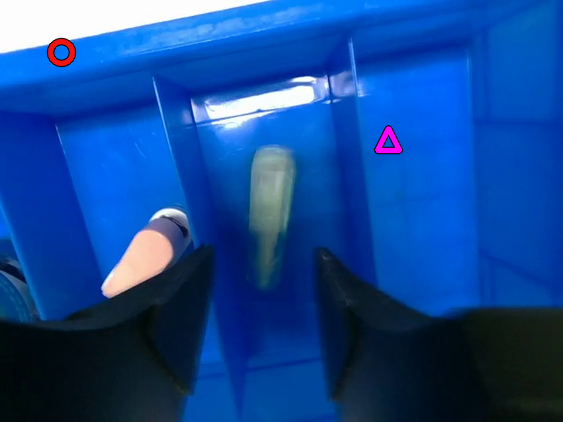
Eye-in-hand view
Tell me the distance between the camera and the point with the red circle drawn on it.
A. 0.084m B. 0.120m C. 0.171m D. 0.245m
B
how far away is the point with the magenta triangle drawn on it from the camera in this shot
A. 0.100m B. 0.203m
B
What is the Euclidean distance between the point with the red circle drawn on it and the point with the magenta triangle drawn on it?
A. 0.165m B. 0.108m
A
